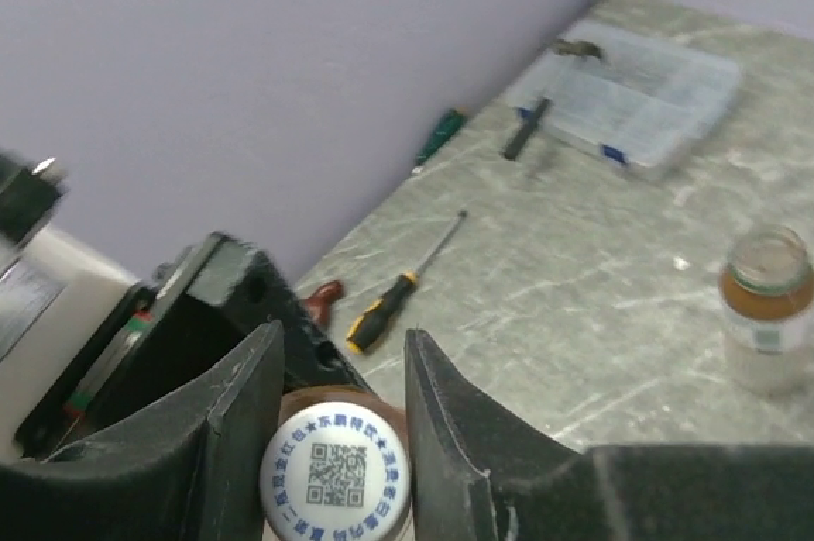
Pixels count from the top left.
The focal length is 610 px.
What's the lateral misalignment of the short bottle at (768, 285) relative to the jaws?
right 241 mm
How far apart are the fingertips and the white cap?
39 mm
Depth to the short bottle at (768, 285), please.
357 mm
